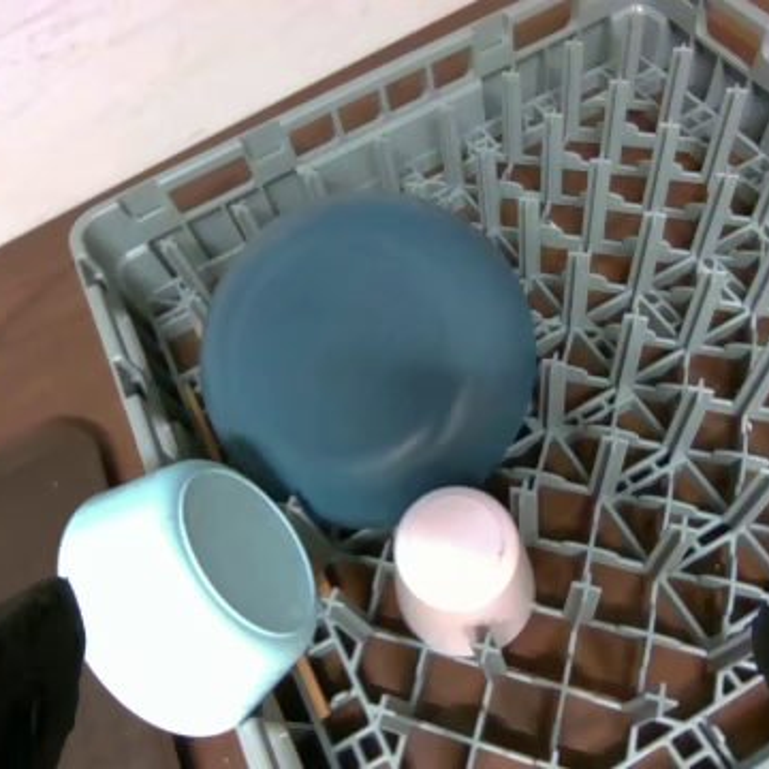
the rack located at (759,278) horizontal side vs hand ... Right.
approach-axis distance from the jaw tips to the rack located at (759,278) ... 36 cm.
